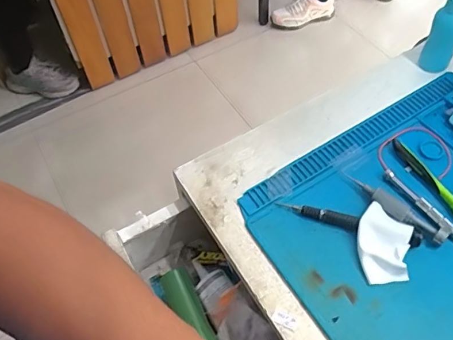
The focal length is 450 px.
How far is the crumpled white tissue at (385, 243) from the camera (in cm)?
39.8
